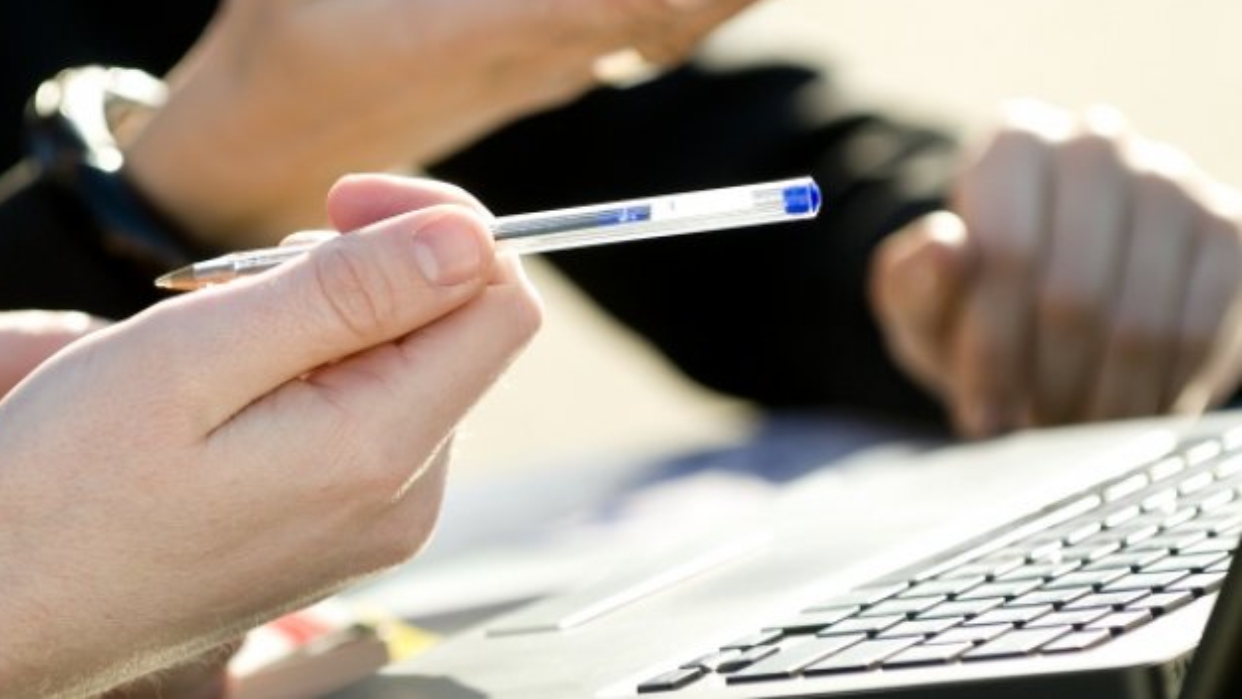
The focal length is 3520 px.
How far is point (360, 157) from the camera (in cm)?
94.6
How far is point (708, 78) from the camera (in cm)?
122.5
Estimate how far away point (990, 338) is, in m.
0.970
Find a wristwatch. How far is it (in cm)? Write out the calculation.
Position in the image: (98, 157)
Opposite edges: (64, 70), (157, 271)
Apparent size = sqrt((157 - 64)^2 + (271 - 70)^2) = 221 px
Physical size ≈ 6.0 cm
Distance from the camera = focal length * physical size / apparent size = 3520 * 6.0 / 221 = 95.6 cm
